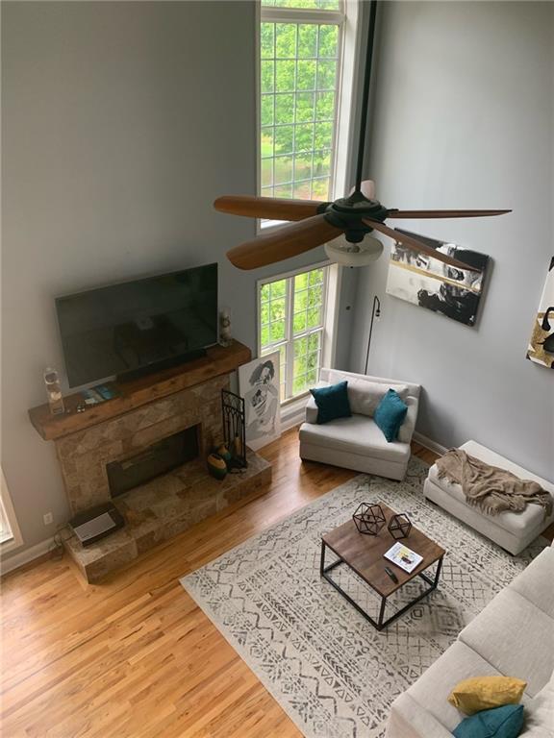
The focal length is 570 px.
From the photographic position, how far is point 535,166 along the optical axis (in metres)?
4.63

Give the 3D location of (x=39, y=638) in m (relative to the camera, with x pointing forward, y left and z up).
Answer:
(4.42, 1.82, -2.08)

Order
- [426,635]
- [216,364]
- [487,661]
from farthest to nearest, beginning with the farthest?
1. [216,364]
2. [426,635]
3. [487,661]

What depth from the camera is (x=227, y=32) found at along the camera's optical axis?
14.6ft

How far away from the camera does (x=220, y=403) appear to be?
5660mm

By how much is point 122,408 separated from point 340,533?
2062 mm

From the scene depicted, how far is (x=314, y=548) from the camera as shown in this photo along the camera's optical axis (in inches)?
202

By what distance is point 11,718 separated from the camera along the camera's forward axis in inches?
154

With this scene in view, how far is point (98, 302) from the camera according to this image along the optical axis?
174 inches

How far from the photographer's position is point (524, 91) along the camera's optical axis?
454 centimetres

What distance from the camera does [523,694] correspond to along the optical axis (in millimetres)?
3492

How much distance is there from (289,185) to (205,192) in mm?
1146

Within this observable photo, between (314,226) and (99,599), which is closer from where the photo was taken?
(314,226)

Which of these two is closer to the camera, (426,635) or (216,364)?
(426,635)

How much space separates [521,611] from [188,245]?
3.82 meters

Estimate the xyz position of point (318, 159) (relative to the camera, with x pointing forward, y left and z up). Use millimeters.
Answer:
(5855, -427, 2133)

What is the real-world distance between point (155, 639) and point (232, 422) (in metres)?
2.19

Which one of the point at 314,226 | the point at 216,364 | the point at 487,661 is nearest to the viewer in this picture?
the point at 314,226

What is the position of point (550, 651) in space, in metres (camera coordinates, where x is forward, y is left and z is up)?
(3.76, -1.79, -1.85)

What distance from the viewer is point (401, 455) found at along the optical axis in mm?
5695

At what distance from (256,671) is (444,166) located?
4.55m

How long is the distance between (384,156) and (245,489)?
3.64 meters
